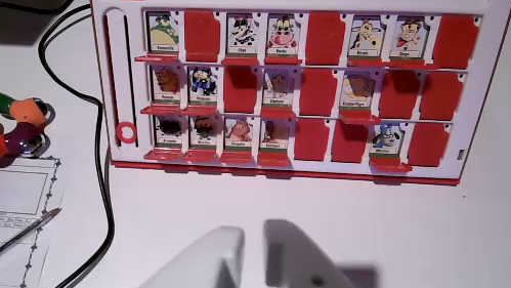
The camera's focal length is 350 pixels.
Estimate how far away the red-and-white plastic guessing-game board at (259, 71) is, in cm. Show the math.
Real size: about 30.2 cm
Opposite edges: (100, 71), (493, 71)
Size in the image = 493 - 100 = 393 px
Distance = focal length * real size / size in the image = 350 * 30.2 / 393 = 26.9 cm
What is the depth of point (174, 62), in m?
0.282
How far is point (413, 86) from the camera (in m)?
0.276
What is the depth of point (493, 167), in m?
0.312
